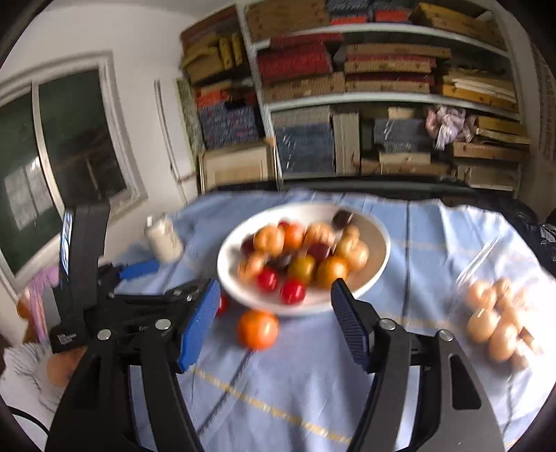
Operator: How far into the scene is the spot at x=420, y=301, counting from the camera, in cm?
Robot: About 20.2 centimetres.
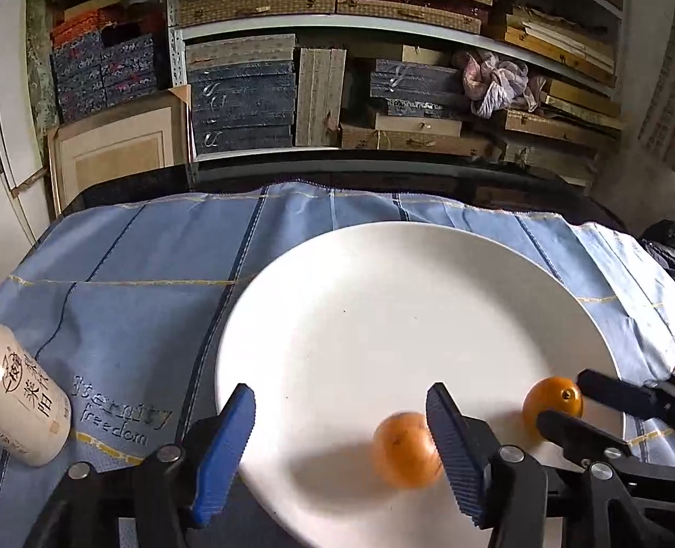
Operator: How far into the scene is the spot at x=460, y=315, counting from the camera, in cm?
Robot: About 23.2 centimetres.
